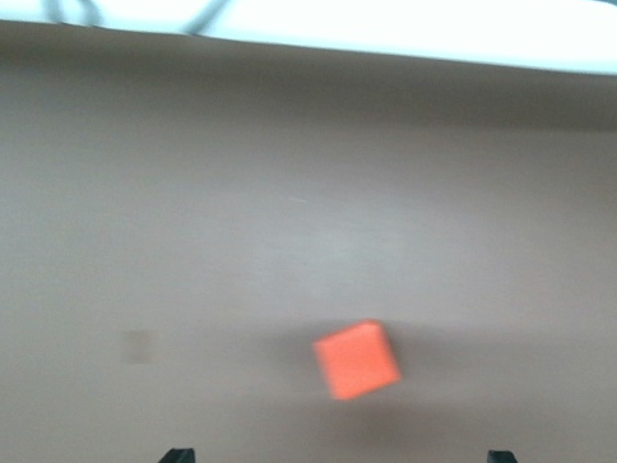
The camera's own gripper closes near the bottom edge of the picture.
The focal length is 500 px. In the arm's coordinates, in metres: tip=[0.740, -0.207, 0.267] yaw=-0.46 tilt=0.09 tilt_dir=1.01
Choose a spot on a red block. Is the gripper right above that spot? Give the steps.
Red block: at (357, 361)
Going straight down, the gripper lands at: (359, 350)
Gap right in the picture: about -0.001 m
Gap up in the picture: about -0.008 m
Picture right, in the arm's axes = (cos(yaw), sin(yaw)) = (cos(-0.46), sin(-0.46)) = (0.896, -0.444)
Picture up, in the arm's axes = (-sin(yaw), cos(yaw)) = (0.444, 0.896)
Move = gap right * picture right + gap up * picture up = -0.001 * (0.896, -0.444) + (-0.008) * (0.444, 0.896) = (-0.004, -0.007) m
Goal = tip + move = (0.740, -0.207) + (-0.004, -0.007) = (0.736, -0.214) m
Distance to move = sqrt((-0.004)^2 + (-0.007)^2) = 0.008 m
Lined up (within 0.02 m)? 0.008 < 0.02, so yes
